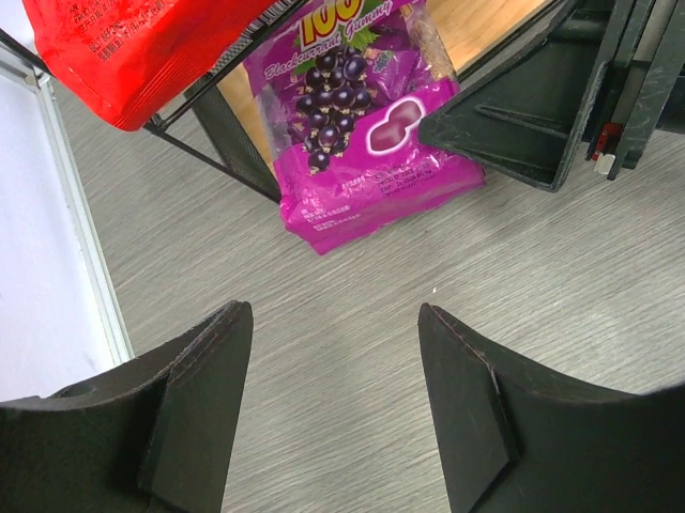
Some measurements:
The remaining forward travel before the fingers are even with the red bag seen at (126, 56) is 7.0 cm.
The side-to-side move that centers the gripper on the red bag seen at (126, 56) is 7.3 cm to the left.
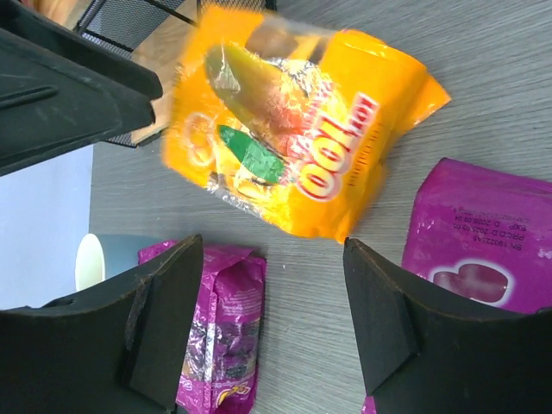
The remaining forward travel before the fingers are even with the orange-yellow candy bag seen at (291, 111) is 9.6 cm.
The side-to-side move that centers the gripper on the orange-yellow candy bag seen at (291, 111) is 1.1 cm to the right.
